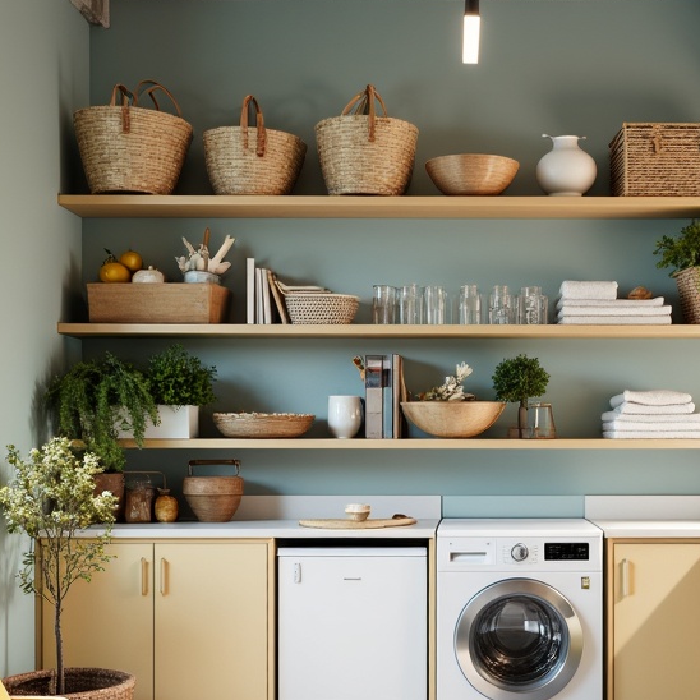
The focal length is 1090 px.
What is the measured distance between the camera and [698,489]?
451 centimetres

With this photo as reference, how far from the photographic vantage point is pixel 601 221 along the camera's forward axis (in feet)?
15.1

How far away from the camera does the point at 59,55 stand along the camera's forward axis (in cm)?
447

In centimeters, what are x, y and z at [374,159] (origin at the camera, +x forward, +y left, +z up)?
(429, -10, 74)

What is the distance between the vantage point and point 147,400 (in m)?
4.27

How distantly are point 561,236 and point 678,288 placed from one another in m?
0.54

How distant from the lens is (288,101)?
15.6ft

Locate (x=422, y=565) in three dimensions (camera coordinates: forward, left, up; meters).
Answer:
(4.00, -0.27, -0.80)

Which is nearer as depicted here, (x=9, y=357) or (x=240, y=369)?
(x=9, y=357)

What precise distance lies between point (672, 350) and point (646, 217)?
1.87 ft

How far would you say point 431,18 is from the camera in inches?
186

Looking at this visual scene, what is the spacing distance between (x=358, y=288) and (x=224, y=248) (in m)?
0.59

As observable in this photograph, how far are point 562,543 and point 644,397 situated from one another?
74cm

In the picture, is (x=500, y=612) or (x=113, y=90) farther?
(x=113, y=90)

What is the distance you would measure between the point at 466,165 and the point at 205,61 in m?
1.28

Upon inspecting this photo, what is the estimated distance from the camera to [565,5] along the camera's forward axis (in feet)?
15.4

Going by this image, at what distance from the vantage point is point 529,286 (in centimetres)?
455

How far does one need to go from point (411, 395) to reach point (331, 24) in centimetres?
161

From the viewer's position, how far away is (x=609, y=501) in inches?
177

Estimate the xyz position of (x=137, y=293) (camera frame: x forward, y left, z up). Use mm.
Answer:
(4438, 835, 220)
